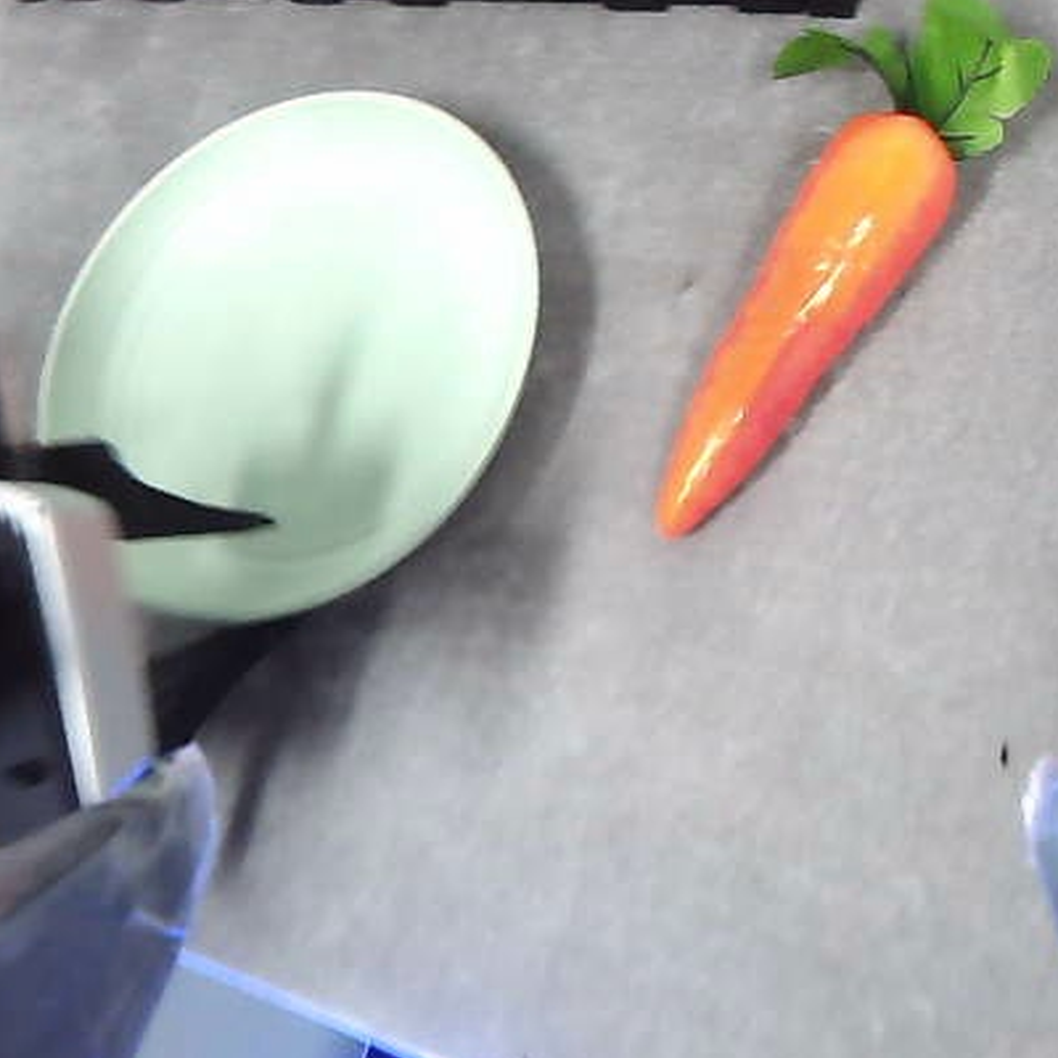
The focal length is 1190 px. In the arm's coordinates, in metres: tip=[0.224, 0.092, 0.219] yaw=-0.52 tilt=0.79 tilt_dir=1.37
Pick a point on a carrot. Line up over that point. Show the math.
Carrot: at (810, 302)
Where the gripper would land: (858, 928)
Gap right in the picture ≈ 0.002 m
Gap up in the picture ≈ 0.172 m
Picture right, in the arm's axes = (cos(yaw), sin(yaw)) = (cos(-0.52), sin(-0.52)) = (0.868, -0.497)
Picture up, in the arm's axes = (-sin(yaw), cos(yaw)) = (0.497, 0.868)
Move = gap right × picture right + gap up × picture up = 0.002 × (0.868, -0.497) + 0.172 × (0.497, 0.868) = (0.087, 0.148) m
Goal = tip + move = (0.224, 0.092) + (0.087, 0.148) = (0.311, 0.240) m
Length of the move = √(0.087² + 0.148²) = 0.172 m
Already lined up (within 0.02 m)? 0.172 ≥ 0.02, so no
